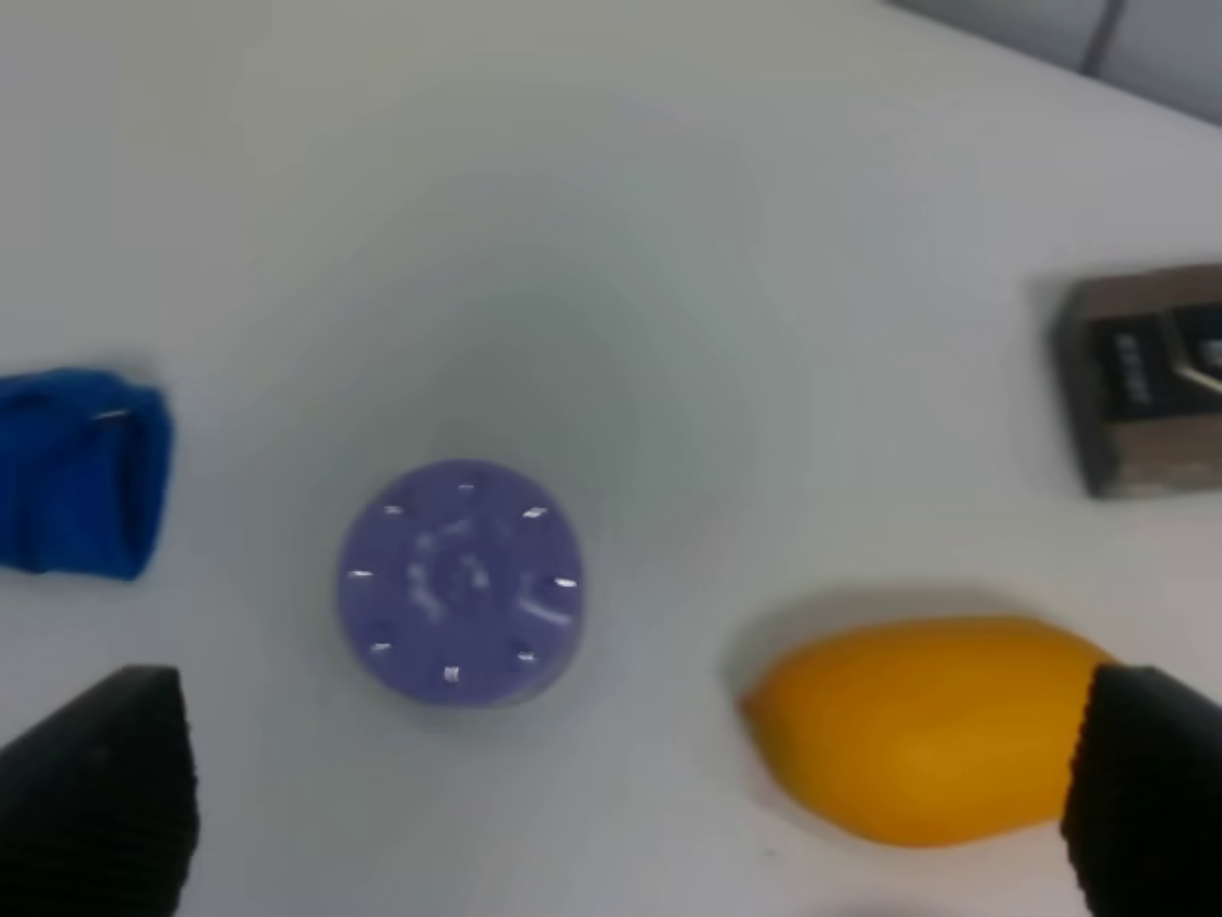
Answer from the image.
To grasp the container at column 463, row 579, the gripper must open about 7.4 centimetres.
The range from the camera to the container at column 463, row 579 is 34.3 centimetres.
